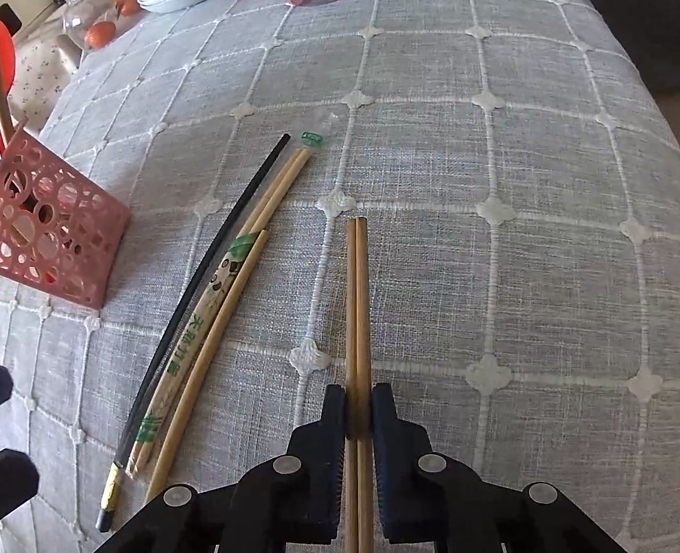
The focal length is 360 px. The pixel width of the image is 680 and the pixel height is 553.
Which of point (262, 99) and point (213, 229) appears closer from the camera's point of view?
point (213, 229)

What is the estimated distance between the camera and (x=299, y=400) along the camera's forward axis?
136mm

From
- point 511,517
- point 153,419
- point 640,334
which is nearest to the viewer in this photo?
point 511,517

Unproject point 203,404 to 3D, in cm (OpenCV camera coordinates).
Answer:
(-6.3, 5.6, 14.6)

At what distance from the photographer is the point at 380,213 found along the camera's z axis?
0.511ft

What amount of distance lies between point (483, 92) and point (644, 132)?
99mm

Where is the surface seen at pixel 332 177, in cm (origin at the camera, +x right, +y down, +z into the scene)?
(-0.4, -4.7, 16.8)

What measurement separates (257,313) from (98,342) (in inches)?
4.35

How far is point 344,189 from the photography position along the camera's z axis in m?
0.16

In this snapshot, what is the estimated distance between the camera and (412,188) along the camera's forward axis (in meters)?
0.16

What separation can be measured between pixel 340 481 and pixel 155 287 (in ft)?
0.48

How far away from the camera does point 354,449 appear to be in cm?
10.9

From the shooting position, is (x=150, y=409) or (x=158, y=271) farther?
(x=158, y=271)

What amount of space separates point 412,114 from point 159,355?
17.4 cm

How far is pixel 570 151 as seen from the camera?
0.468 feet

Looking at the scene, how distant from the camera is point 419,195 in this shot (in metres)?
0.15

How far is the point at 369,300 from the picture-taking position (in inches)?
5.66
